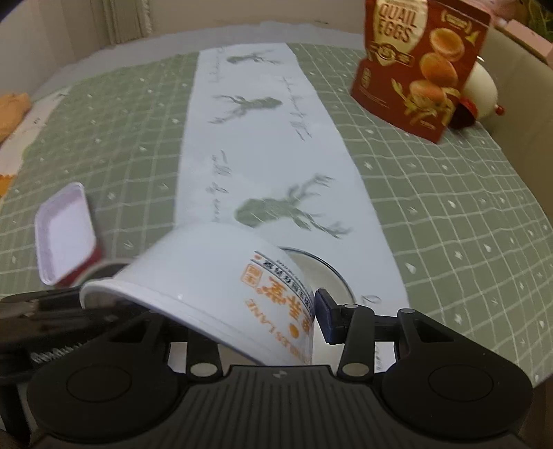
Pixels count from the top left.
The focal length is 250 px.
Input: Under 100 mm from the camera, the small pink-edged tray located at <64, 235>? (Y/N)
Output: N
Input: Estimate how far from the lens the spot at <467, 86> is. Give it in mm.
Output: 439 mm
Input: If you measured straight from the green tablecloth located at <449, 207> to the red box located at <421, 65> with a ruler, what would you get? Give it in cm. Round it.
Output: 31 cm
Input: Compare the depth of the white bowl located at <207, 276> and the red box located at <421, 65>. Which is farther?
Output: The red box
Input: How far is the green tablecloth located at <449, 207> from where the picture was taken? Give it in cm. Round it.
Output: 40 cm
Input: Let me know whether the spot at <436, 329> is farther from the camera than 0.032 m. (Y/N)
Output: Y
